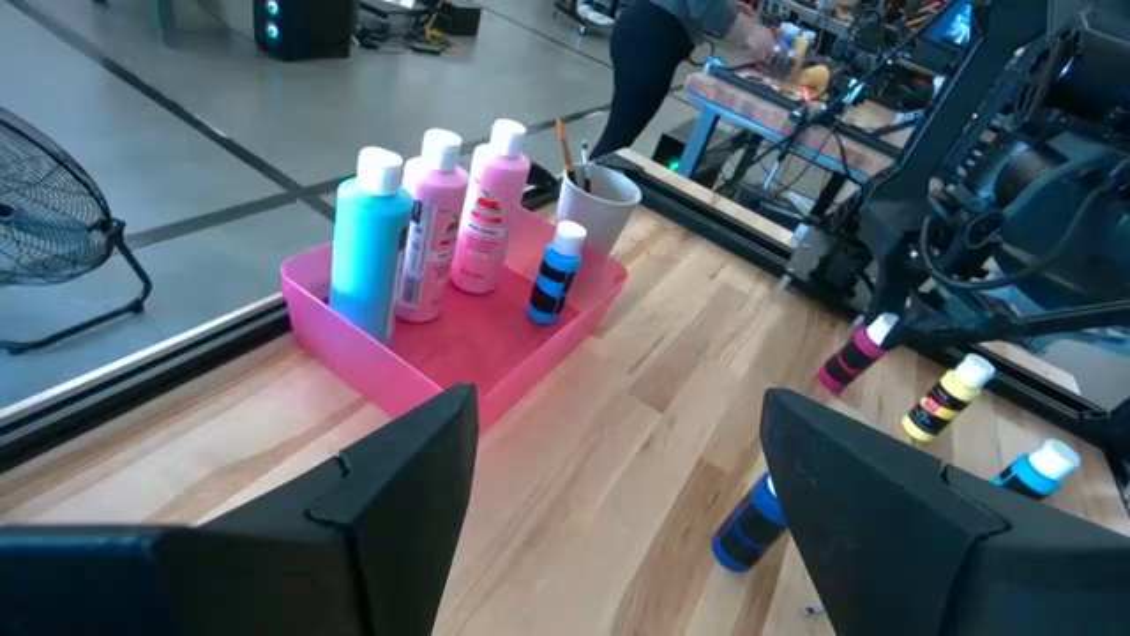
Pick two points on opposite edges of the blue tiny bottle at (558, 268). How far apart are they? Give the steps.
Actual size ≈ 10.4 cm
Endpoints: (540, 324), (574, 222)
Apparent size = √((574 - 540)² + (324 - 222)²) = 108 px
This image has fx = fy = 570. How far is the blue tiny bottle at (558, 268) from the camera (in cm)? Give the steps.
Distance = focal length × actual size / apparent size = 570 × 10.4 / 108 = 54.9 cm
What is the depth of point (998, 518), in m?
0.06
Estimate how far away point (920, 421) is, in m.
0.58
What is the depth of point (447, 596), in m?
0.33
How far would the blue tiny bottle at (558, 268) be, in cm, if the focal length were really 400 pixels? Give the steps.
Distance = focal length × actual size / apparent size = 400 × 10.4 / 108 = 38.5 cm
